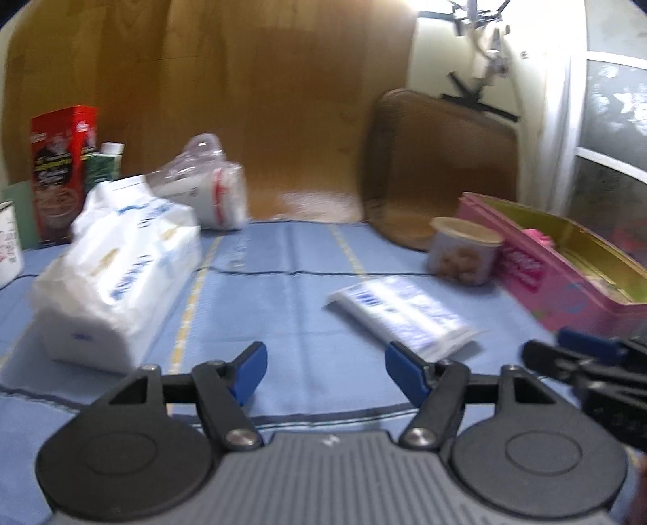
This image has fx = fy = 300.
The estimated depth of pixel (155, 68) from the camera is 317 mm.
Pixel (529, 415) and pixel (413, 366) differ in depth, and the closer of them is pixel (529, 415).
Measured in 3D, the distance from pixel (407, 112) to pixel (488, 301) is 346 mm.
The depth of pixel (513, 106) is 506 mm.
